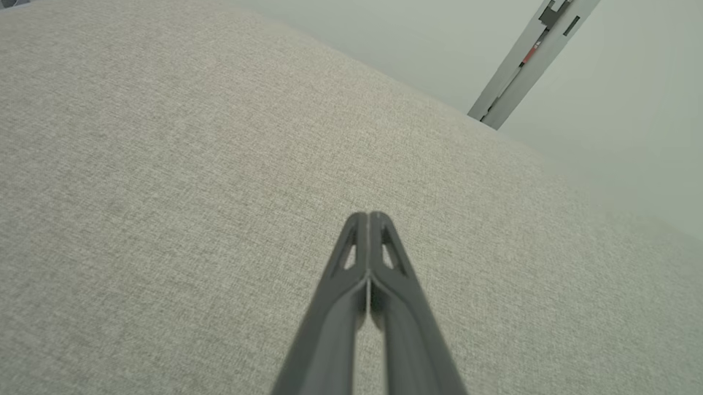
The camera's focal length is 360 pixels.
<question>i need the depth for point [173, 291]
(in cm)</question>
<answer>16.0 centimeters</answer>
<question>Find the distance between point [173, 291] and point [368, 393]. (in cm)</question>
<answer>10.0 centimeters</answer>
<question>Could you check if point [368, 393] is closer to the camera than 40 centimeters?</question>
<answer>yep</answer>
